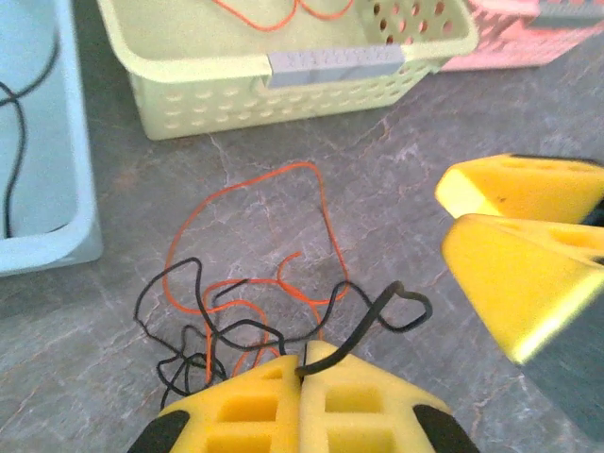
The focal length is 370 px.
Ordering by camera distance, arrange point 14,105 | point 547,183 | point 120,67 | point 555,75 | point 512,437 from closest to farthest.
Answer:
1. point 547,183
2. point 14,105
3. point 120,67
4. point 512,437
5. point 555,75

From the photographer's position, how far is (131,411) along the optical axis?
0.19 meters

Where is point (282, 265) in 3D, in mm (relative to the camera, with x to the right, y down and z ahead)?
(-9, 24, 238)

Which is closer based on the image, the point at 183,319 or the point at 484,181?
the point at 484,181

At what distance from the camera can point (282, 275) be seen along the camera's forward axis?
236 millimetres

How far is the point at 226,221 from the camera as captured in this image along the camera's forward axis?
233 millimetres

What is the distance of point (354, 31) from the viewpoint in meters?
0.30

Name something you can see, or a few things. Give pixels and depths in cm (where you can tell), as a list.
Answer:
- cables (248, 324)
- black cable (366, 324)
- yellow-green basket (236, 94): 19.8 cm
- light blue basket (80, 203): 13.2 cm
- orange cable (325, 203)
- grey counter (425, 113): 31.1 cm

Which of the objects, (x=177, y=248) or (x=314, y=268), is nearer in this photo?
(x=177, y=248)

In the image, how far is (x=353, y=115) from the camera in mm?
286

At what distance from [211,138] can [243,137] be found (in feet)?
0.07

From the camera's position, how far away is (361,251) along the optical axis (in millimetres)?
258

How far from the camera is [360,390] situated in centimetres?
6.8

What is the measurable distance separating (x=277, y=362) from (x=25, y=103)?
0.730ft

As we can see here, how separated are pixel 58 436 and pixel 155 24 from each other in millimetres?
249

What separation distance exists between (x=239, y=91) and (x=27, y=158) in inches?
4.86

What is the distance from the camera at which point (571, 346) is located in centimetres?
9.0

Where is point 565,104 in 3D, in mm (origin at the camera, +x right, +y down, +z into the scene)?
(275, -126, 376)
